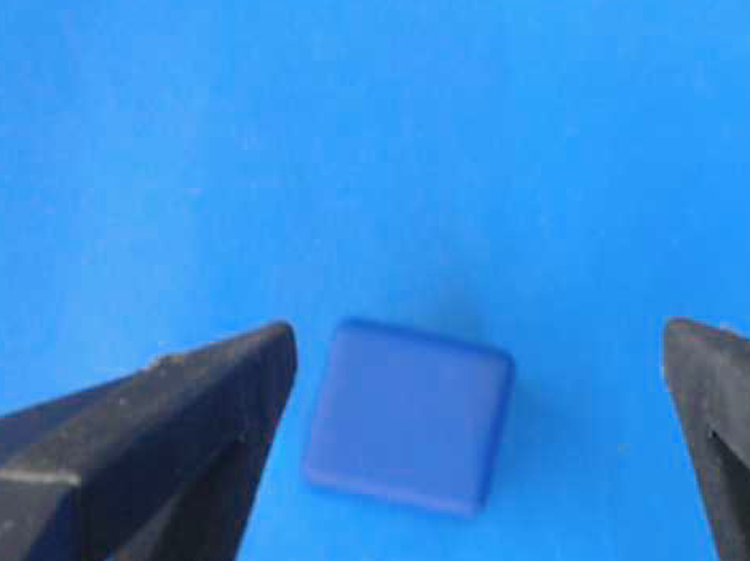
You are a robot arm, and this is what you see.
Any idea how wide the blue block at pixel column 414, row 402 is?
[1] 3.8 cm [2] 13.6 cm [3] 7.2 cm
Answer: 1
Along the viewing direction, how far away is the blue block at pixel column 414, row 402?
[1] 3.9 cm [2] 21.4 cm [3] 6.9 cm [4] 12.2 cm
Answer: 2
